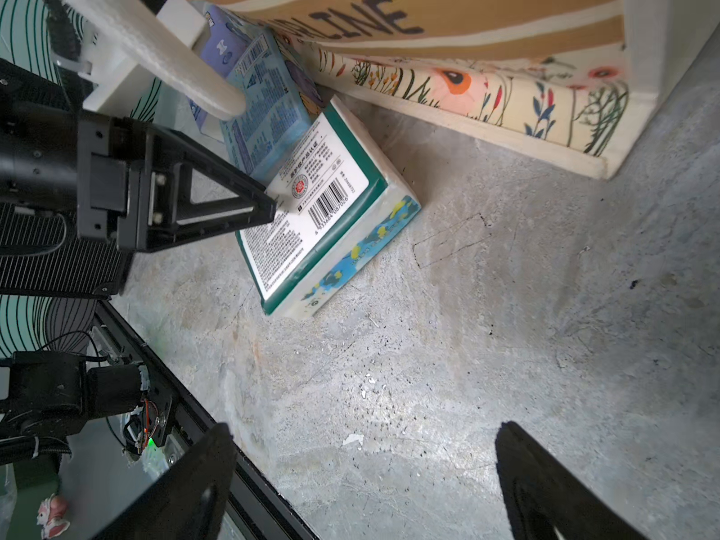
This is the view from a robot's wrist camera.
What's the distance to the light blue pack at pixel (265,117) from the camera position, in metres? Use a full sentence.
The photo places the light blue pack at pixel (265,117) at a depth of 0.275 m.
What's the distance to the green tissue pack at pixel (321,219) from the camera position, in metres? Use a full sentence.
The photo places the green tissue pack at pixel (321,219) at a depth of 0.215 m.
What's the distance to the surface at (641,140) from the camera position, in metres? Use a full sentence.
The photo places the surface at (641,140) at a depth of 0.168 m.
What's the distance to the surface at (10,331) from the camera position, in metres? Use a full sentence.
The photo places the surface at (10,331) at a depth of 0.548 m.
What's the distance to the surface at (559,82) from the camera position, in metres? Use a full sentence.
The photo places the surface at (559,82) at a depth of 0.179 m.
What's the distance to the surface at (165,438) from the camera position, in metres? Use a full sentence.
The photo places the surface at (165,438) at a depth of 0.393 m.
